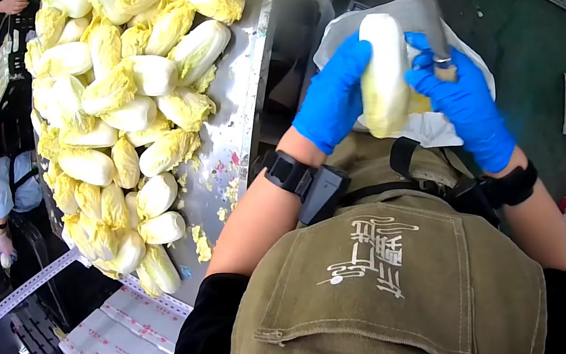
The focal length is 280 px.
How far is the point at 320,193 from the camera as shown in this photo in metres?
0.295

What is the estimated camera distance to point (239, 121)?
54.0 centimetres

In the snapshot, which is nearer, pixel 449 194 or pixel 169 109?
pixel 449 194

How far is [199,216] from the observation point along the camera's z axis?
0.648 meters

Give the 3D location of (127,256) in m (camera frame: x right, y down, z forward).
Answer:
(-0.405, 0.198, 0.622)

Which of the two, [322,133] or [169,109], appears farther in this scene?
[169,109]

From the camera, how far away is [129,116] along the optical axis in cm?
48.7

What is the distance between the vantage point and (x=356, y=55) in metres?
0.267

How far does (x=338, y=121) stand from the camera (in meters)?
0.298

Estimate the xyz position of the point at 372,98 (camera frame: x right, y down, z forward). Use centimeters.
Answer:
(9.7, -8.7, 28.9)

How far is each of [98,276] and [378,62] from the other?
192.1 centimetres

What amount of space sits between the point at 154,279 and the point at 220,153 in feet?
1.380

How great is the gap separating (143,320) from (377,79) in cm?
135.9

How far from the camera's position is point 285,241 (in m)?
0.244

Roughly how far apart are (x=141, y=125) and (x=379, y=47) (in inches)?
17.57

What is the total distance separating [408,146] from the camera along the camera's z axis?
0.363m

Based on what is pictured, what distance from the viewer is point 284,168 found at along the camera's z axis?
0.307 meters

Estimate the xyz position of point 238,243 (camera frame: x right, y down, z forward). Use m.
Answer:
(-0.053, 0.077, 0.320)

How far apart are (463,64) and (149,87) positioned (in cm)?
48.3

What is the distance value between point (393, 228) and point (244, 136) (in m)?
0.365
